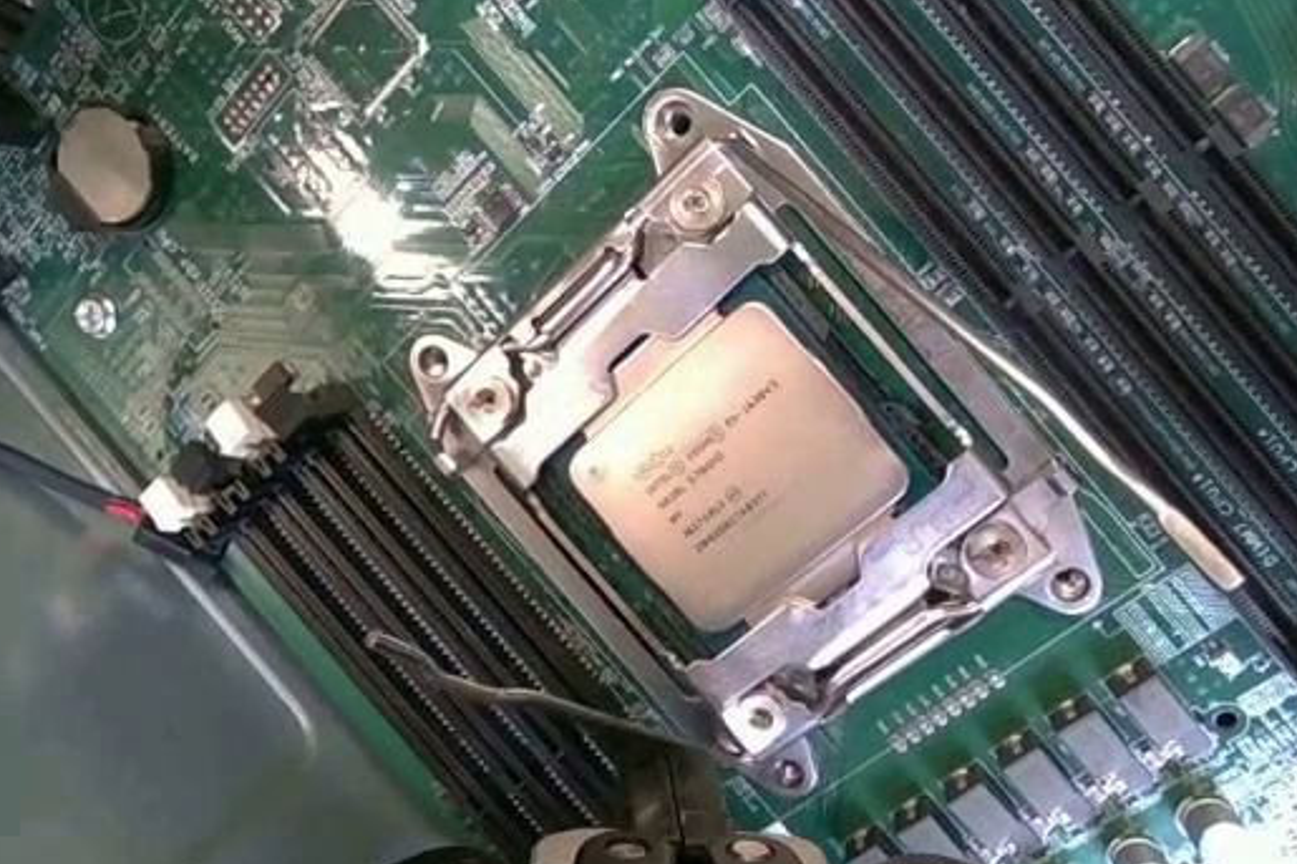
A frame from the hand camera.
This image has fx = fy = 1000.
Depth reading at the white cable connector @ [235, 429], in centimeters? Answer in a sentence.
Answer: The distance from the camera to the white cable connector @ [235, 429] is 16.6 cm.
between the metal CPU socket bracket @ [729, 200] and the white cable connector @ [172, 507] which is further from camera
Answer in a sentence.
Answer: Comparing how far the metal CPU socket bracket @ [729, 200] and the white cable connector @ [172, 507] are from the camera, the farther is the white cable connector.
